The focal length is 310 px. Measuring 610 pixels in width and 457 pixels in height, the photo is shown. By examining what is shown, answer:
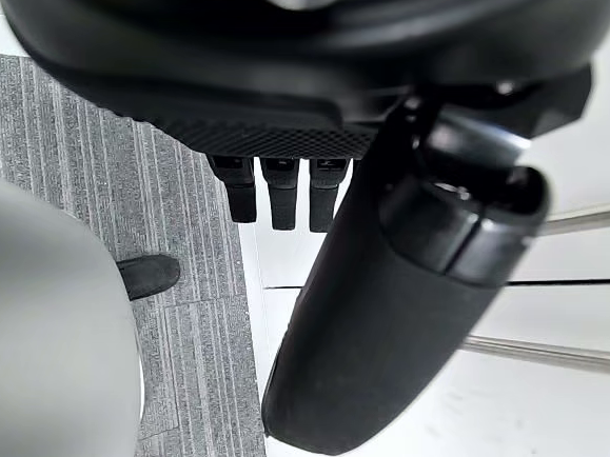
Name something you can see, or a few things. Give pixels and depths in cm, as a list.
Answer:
- grey floor [62, 140]: 53.3 cm

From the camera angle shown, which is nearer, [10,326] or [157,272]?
[10,326]

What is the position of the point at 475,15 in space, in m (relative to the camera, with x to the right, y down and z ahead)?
(0.021, -0.026, 0.040)

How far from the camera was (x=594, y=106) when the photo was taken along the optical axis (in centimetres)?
14.1

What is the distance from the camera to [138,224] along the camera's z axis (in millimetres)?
561

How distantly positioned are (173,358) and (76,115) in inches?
17.66

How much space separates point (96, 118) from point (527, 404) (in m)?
0.687

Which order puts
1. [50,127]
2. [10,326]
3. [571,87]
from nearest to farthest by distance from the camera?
[571,87] → [10,326] → [50,127]

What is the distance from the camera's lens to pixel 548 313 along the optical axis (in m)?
0.158

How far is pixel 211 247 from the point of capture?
2.006 ft

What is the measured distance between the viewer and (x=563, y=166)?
15.1cm

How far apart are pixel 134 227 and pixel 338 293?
0.594m

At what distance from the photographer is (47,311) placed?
11.5 cm

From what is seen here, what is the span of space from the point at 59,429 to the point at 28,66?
67.6 cm

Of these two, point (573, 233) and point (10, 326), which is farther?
point (573, 233)

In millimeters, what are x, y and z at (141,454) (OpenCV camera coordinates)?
(-273, 377, 501)

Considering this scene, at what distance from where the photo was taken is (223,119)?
0.063m

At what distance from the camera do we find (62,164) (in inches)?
20.77
